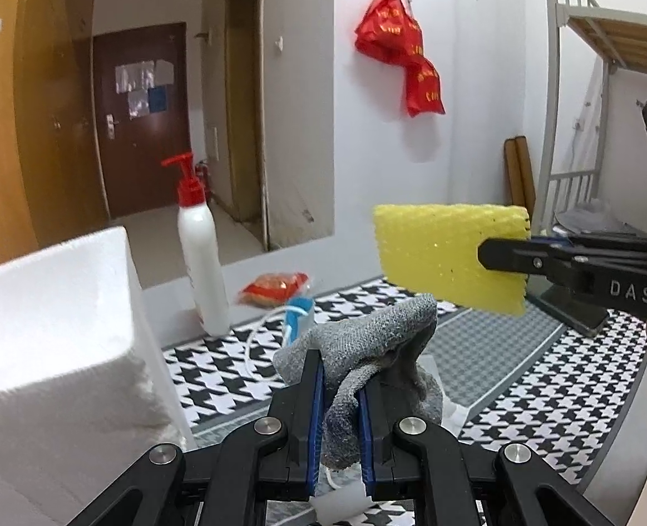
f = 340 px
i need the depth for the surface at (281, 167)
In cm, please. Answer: About 187.2cm
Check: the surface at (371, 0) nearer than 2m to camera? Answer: Yes
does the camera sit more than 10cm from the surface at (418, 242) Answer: Yes
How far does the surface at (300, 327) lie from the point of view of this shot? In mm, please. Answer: About 245mm
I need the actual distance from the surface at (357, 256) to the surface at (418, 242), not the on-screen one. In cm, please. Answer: About 32.5cm
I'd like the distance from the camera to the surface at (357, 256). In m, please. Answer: About 0.543m
